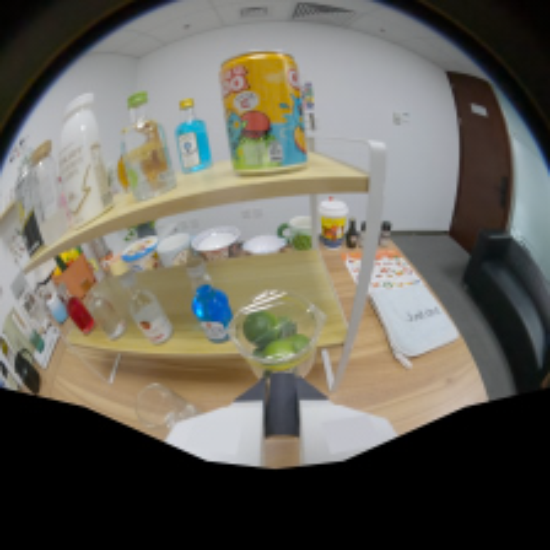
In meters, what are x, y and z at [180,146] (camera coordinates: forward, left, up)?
(0.192, 0.107, 0.148)

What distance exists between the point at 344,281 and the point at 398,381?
297 millimetres

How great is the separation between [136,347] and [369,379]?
375 millimetres

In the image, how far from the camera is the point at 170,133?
1.450m

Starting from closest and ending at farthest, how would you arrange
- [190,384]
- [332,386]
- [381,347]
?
[332,386]
[190,384]
[381,347]

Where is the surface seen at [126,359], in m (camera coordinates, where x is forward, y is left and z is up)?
(0.387, 0.351, -0.197)

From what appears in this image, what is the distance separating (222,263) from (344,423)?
0.333 meters

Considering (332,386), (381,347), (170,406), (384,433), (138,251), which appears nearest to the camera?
(384,433)

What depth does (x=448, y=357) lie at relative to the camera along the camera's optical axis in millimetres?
310

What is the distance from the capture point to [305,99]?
1344 millimetres

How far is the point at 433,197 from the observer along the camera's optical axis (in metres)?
1.893

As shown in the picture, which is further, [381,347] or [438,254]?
[438,254]

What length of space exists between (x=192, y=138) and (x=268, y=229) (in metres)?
1.961

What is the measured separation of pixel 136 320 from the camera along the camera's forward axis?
8.14 inches

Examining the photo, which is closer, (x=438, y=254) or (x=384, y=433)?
(x=384, y=433)

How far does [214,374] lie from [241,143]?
0.377 metres

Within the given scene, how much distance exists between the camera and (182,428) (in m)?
0.064

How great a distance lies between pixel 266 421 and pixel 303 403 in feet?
0.083

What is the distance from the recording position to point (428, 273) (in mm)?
1590

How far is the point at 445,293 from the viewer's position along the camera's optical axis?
136.8cm

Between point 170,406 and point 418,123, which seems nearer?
point 170,406

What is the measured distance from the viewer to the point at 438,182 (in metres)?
1.772

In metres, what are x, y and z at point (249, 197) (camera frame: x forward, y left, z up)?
(0.121, 0.015, 0.047)
